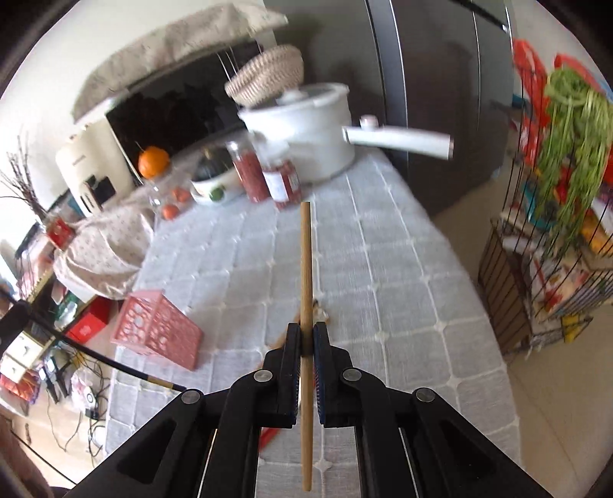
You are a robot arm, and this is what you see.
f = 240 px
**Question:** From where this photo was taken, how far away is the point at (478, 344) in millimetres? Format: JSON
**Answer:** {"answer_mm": 210}

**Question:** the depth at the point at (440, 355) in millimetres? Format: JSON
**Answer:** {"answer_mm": 219}

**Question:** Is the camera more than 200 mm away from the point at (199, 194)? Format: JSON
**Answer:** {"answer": true}

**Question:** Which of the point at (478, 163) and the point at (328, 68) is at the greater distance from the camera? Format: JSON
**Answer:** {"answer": "point at (478, 163)"}

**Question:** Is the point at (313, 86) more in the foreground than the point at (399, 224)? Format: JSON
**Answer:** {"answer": false}

